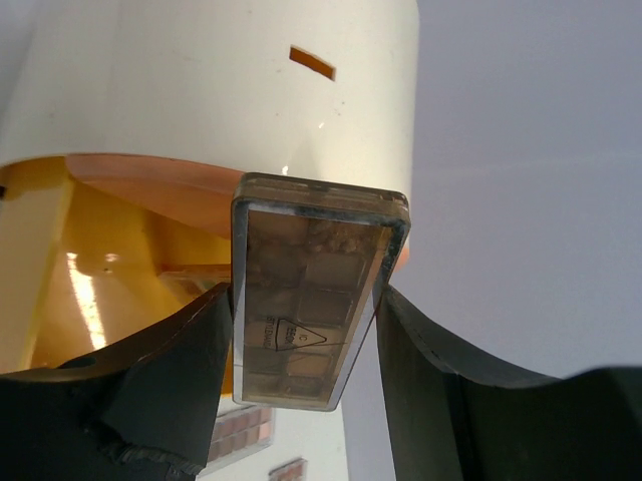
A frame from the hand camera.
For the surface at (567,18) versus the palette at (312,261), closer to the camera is the palette at (312,261).
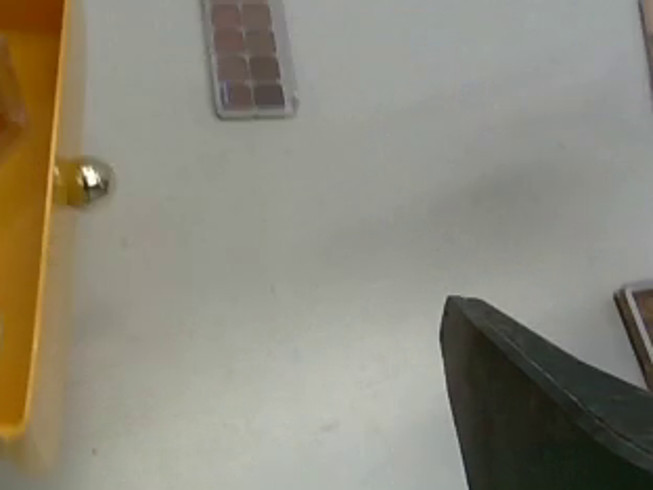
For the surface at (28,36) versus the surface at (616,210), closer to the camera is the surface at (28,36).
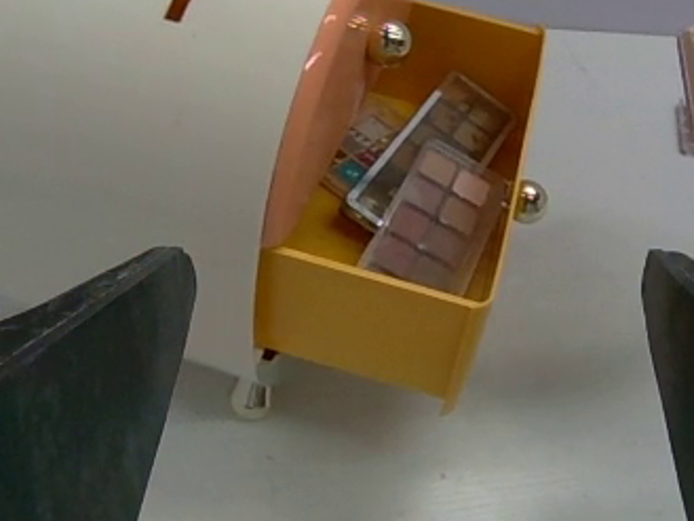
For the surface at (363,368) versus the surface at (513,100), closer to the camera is the surface at (363,368).
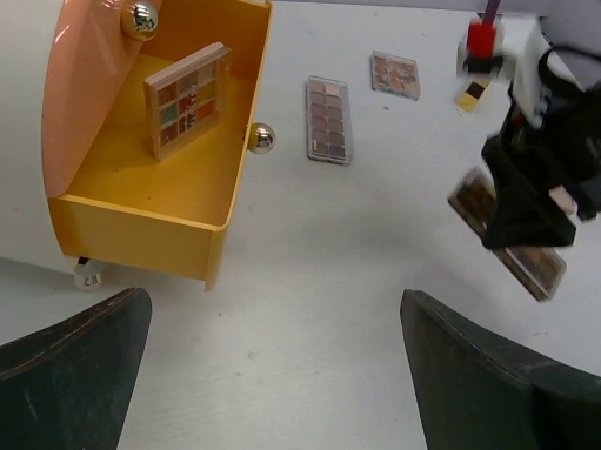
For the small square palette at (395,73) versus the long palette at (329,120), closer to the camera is the long palette.
